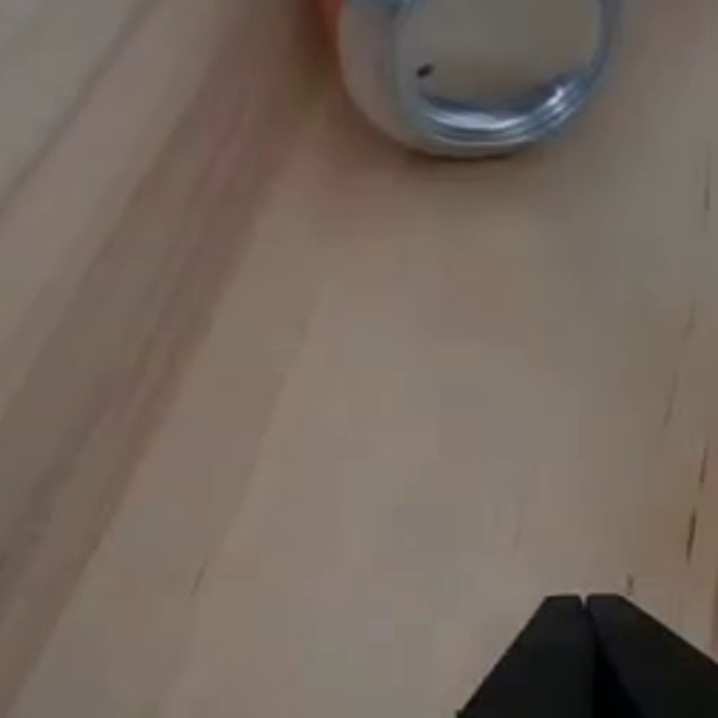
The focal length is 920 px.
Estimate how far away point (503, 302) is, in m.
0.198
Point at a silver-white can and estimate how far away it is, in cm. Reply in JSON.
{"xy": [472, 35], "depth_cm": 19.7}
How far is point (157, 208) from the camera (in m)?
0.196
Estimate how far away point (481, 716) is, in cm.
7.4
